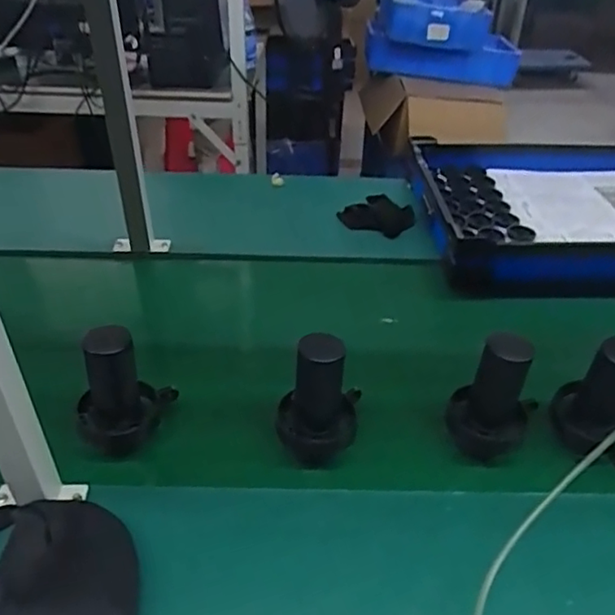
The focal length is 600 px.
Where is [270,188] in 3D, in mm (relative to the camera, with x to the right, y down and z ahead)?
(-90, -288, 1456)

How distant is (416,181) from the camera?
135.9 centimetres

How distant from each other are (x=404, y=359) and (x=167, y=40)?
139.4 centimetres

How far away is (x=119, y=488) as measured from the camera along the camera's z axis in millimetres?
714

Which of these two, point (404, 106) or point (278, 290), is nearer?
point (278, 290)

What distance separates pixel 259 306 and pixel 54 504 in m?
1.009

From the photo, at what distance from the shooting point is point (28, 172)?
1418 mm

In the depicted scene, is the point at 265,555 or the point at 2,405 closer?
the point at 2,405

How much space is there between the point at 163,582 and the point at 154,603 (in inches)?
0.83

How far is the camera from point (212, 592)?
62.1 cm

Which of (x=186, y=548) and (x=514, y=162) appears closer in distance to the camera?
(x=186, y=548)

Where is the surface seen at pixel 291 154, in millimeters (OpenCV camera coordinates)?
(-75, -726, 2863)

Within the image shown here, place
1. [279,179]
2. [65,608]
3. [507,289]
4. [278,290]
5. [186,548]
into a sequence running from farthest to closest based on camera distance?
[278,290], [279,179], [507,289], [186,548], [65,608]

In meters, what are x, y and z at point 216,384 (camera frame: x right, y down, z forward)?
(-0.128, 0.109, 0.851)

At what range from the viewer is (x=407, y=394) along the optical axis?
886mm

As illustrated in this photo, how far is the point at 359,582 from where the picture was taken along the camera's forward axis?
2.087 feet

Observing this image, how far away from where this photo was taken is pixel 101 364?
68.3 centimetres

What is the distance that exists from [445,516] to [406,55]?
2.493 meters

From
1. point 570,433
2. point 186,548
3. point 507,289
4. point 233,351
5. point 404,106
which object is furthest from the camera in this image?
point 404,106

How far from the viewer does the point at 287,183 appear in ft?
4.729

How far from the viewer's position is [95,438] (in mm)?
716

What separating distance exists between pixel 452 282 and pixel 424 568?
0.585 m

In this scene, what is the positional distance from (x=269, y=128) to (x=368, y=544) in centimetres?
234.2
